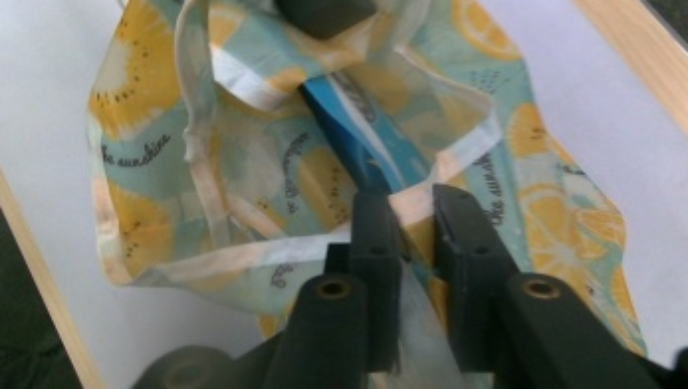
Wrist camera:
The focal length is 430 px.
Prompt: I want to know how far the blue box located at [349, 126] is from the point at [78, 38]. Report lengths in millimeters. Roughly is fine.
Response: 399 mm

Prompt: The point at [177, 126] is how far from the point at [512, 336] in millimeters? Roughly is fine.
Response: 103 mm

Prompt: Which one is more distant from the lens: the blue box located at [349, 126] or the point at [512, 336]?
Response: the blue box located at [349, 126]

Prompt: i need the depth for the point at [629, 60]
Report lengths in millimeters. Roughly is fine.
Response: 371 mm

Prompt: Which has the larger depth value, the point at [486, 247] or the point at [78, 38]?
Response: the point at [78, 38]

